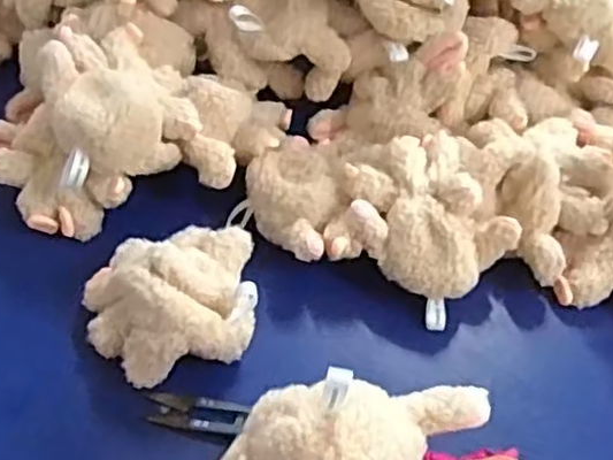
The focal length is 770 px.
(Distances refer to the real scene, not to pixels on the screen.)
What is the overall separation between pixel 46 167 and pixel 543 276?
0.370 metres

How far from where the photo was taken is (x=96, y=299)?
20.14 inches

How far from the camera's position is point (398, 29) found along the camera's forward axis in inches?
23.77

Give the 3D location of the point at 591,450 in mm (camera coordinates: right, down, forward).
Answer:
(182, 141, 493)

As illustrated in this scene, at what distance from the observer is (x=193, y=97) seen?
58.5 cm

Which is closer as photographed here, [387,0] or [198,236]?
[198,236]

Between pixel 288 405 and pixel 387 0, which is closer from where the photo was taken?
pixel 288 405

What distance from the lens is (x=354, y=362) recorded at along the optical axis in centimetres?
53.1

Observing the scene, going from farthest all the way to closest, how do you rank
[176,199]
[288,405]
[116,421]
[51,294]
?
[176,199], [51,294], [116,421], [288,405]

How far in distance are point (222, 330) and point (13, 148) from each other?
0.225 meters

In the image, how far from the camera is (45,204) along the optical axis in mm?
562

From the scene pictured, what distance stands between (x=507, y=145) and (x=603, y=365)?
169mm

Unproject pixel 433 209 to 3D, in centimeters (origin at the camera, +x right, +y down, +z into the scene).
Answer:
(8.8, -1.4, 53.8)

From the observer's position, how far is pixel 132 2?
61.6cm

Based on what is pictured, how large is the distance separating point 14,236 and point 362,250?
26.1 cm

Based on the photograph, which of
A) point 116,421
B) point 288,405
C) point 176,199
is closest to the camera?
point 288,405

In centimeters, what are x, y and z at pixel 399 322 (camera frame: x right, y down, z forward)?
(6.6, 6.6, 54.9)

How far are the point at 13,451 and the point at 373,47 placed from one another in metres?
0.404

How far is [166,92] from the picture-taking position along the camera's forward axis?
571 millimetres

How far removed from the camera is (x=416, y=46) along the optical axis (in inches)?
24.31

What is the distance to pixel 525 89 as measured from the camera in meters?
0.630

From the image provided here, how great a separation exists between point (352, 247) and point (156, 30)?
0.239 metres

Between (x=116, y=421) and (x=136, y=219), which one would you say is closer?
(x=116, y=421)
